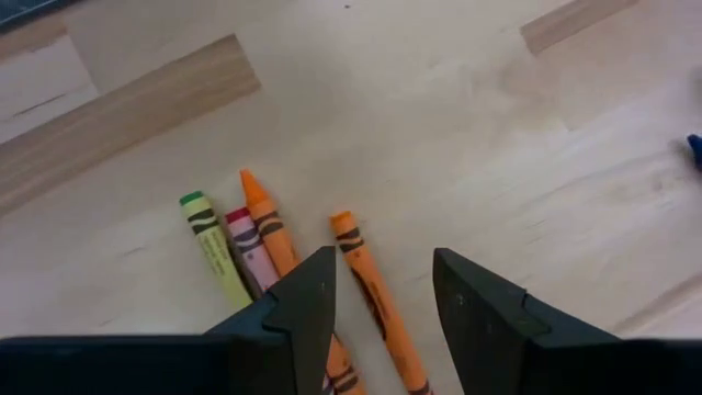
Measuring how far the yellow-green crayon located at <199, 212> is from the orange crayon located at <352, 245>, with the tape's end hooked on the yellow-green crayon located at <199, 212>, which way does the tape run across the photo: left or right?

right

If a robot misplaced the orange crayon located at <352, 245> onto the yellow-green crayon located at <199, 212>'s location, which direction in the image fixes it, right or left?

right

